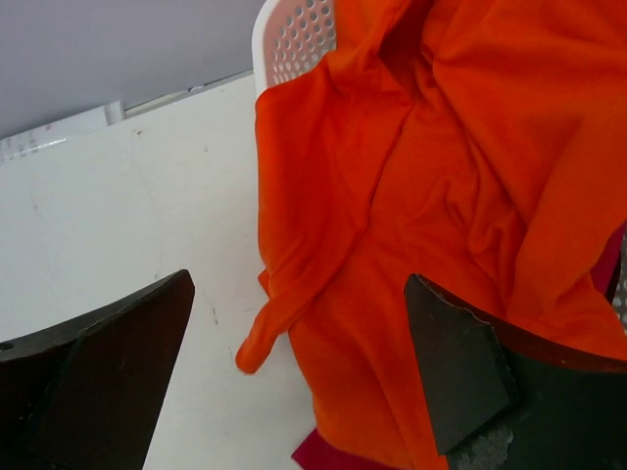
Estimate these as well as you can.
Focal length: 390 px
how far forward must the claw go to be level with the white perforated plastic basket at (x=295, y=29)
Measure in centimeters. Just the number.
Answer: 26.3
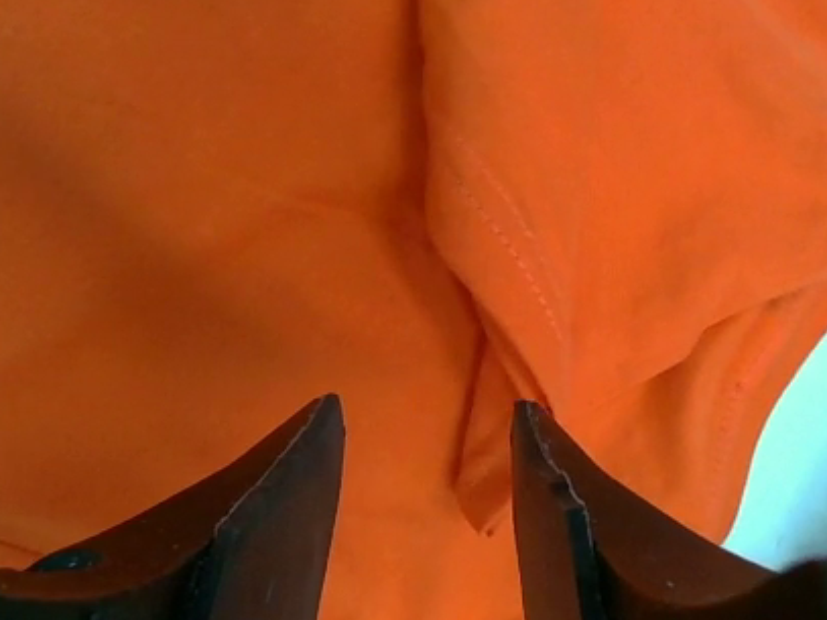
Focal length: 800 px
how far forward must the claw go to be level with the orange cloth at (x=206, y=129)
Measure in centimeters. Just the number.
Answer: 6.2
